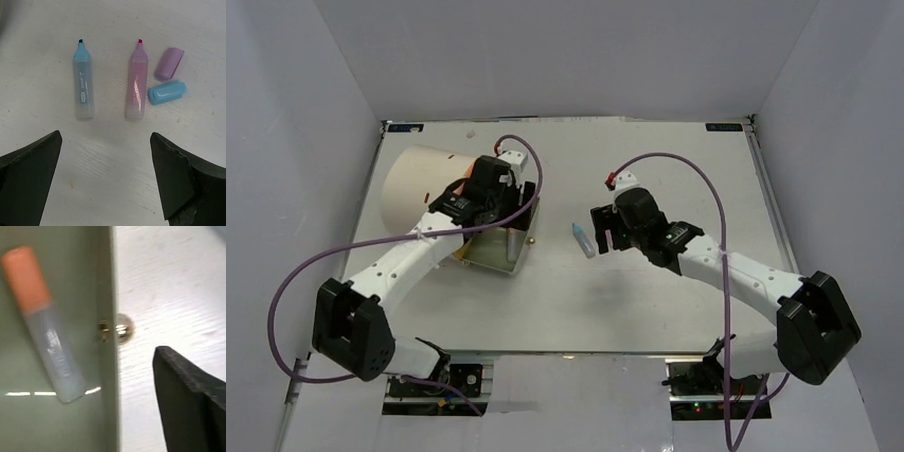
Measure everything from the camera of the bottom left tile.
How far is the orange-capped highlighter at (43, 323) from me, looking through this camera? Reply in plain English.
Close to 26.5 cm.
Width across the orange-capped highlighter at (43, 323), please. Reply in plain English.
2.5 cm or so.
